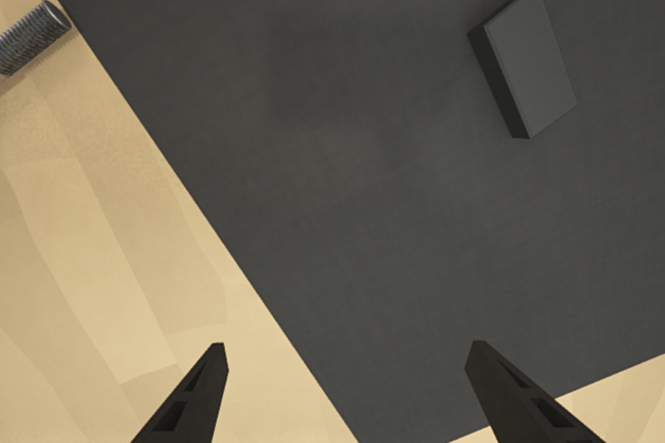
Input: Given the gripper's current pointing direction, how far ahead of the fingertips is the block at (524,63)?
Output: 81 mm
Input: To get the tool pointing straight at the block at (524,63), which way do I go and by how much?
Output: 78 mm to the right, 79 mm up
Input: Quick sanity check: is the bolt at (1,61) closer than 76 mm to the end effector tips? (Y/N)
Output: N
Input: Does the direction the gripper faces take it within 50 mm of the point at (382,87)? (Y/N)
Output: N
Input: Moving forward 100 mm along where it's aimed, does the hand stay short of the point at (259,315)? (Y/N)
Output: N
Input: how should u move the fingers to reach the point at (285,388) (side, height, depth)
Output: 28 mm to the left, 109 mm down, 70 mm forward
